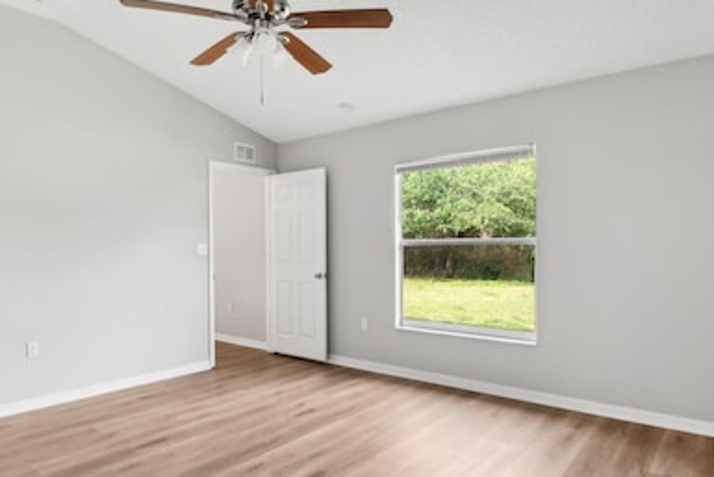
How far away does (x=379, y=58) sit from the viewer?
12.7 ft

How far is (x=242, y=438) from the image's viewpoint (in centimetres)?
314

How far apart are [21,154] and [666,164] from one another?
4.76m

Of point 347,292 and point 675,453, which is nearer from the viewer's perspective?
point 675,453

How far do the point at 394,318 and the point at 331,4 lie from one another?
2.88 m

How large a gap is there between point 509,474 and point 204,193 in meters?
3.77

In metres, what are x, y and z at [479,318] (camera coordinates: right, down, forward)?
(1.10, 0.74, 4.59)

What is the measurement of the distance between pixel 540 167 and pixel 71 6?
389cm

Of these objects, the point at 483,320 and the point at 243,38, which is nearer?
the point at 243,38

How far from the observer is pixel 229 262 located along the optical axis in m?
6.82

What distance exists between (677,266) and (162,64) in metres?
4.38

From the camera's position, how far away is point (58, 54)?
3939 mm

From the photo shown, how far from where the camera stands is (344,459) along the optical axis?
9.41ft

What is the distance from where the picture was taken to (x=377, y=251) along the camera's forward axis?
506 centimetres

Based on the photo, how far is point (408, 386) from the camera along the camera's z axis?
4.48 m

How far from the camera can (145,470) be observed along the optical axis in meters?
2.63

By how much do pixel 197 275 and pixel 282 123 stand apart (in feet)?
6.12

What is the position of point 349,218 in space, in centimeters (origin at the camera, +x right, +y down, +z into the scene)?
(-10, -21, 528)

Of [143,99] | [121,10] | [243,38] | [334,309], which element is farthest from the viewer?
[334,309]

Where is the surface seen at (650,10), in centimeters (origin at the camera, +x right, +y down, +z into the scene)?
(166, -130, 306)

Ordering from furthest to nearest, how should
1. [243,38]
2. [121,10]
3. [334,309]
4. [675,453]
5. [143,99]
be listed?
1. [334,309]
2. [143,99]
3. [121,10]
4. [675,453]
5. [243,38]

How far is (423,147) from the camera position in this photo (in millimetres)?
4771

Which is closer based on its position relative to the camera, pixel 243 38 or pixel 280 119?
pixel 243 38
